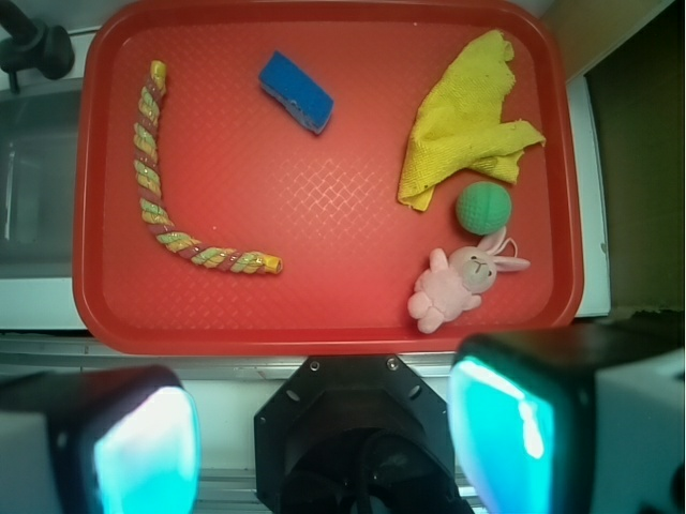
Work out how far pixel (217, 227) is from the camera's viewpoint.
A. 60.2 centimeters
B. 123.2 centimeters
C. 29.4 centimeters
C
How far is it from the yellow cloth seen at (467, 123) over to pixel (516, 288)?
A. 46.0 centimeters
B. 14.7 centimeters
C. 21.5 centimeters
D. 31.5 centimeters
B
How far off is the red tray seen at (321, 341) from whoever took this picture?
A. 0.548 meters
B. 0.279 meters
B
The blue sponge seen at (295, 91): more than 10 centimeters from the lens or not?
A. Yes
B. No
A
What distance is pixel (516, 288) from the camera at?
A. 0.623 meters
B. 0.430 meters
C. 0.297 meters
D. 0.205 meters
C
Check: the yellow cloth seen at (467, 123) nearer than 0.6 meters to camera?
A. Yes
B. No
A
